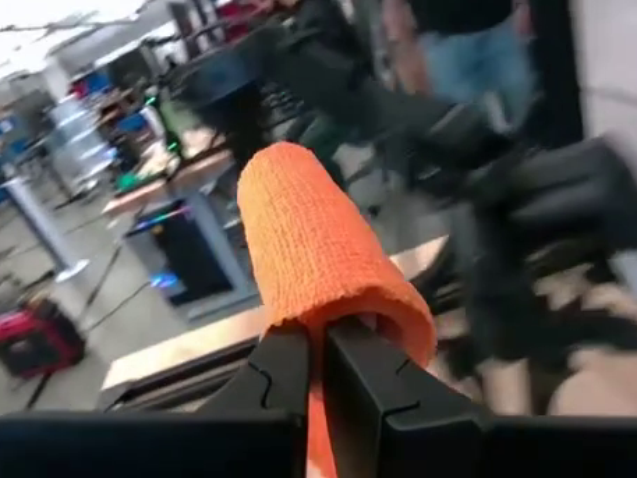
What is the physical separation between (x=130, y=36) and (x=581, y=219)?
16.285ft

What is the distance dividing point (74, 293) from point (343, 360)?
3.75 metres

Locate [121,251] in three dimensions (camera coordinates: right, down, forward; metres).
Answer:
(-1.701, 0.107, 3.753)

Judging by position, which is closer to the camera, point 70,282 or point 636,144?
point 636,144

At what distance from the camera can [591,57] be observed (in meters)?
3.34

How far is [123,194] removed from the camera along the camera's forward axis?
2.06 m

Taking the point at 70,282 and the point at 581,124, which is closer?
the point at 581,124

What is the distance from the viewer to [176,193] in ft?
6.57

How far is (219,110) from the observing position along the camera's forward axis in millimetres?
448

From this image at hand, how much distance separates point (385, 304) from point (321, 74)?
0.33 meters

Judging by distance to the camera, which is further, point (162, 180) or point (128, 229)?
point (128, 229)

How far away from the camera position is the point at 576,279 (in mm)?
601

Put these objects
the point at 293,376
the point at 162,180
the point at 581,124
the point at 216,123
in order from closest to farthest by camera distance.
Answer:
the point at 293,376 < the point at 216,123 < the point at 581,124 < the point at 162,180

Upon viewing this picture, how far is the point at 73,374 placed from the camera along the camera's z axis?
93.45 inches

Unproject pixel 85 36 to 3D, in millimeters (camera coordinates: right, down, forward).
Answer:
(-2295, -1997, 4248)

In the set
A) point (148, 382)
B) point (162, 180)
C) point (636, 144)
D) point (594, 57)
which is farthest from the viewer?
point (594, 57)

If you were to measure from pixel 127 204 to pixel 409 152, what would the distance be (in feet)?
6.22

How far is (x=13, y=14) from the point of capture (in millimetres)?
3941

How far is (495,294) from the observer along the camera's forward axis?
0.34 m

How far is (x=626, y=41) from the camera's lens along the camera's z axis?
3.32 metres

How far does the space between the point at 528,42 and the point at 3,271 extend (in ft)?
16.39

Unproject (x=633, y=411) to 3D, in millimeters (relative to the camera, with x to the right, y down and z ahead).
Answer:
(287, 159, 439)

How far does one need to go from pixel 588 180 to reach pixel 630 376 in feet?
0.91
